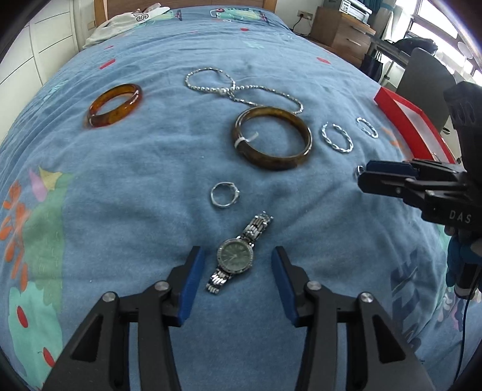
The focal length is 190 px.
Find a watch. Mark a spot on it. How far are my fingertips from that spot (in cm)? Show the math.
Where the fingertips would meet: pixel (238, 250), depth ≈ 13.1 cm
Watch: pixel (235, 253), depth ≈ 11.3 cm
Ahead = object depth - fingertip depth = 11.3 - 13.1 = -1.8 cm
Right of the fingertips ≈ -0.2 cm
Down from the fingertips ≈ -0.3 cm
Total distance = √(ahead² + right² + down²) = √((-1.8)² + (-0.2)² + (-0.3)²) = 1.8 cm
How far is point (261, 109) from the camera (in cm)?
16.7
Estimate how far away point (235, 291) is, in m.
0.101
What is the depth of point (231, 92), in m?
0.182
